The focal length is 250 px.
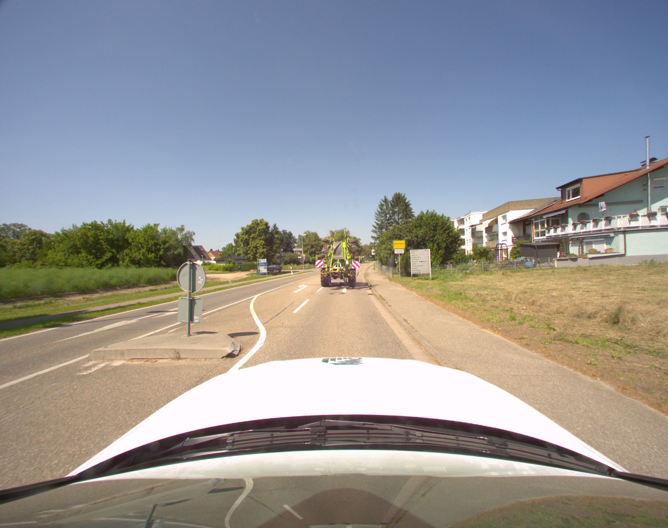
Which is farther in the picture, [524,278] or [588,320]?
[524,278]

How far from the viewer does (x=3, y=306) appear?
1266 centimetres

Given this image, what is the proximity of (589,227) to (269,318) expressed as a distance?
29292 mm

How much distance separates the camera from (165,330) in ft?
19.7

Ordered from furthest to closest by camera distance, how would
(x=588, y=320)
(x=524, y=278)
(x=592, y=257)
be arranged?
(x=592, y=257) > (x=524, y=278) > (x=588, y=320)

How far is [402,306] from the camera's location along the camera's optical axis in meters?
8.34

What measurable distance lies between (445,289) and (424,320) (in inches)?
270

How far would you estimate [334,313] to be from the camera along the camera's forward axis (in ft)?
25.2

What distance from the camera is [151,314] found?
8.14 metres

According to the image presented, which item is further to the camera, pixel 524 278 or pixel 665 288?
pixel 524 278

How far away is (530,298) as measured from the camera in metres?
7.69

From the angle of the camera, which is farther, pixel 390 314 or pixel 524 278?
pixel 524 278

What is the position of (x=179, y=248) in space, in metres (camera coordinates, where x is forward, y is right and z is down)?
(62.12, -39.63, -3.55)

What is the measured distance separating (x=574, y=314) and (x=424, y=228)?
2017 centimetres

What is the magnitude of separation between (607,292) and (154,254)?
71.4 meters

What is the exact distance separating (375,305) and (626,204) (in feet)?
99.6

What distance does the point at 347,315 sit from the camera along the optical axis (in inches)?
292

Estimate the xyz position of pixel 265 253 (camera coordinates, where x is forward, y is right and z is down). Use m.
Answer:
(40.81, -11.93, -1.46)

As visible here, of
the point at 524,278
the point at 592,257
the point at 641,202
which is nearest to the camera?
the point at 524,278

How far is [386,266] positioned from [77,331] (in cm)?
2283

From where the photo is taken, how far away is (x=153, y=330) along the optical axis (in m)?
6.10

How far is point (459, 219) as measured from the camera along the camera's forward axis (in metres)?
70.6

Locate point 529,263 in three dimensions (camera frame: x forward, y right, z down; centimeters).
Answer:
(2049, 1566, 9)
